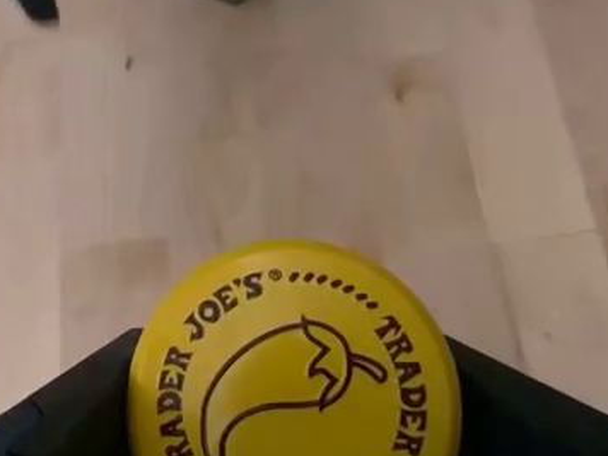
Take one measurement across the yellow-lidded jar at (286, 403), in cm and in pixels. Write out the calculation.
Actual span ~ 4.5 cm
Opposite edges: (128, 403), (460, 403)
Apparent span = 460 - 128 = 332 px
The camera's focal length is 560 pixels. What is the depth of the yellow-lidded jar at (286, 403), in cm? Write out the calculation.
Depth = focal length * actual span / apparent span = 560 * 4.5 / 332 = 7.6 cm
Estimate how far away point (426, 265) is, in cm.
23.5
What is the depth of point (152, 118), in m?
0.26
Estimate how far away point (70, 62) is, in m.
0.27
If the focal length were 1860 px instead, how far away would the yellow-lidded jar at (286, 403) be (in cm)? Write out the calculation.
Depth = focal length * actual span / apparent span = 1860 * 4.5 / 332 = 25.2 cm
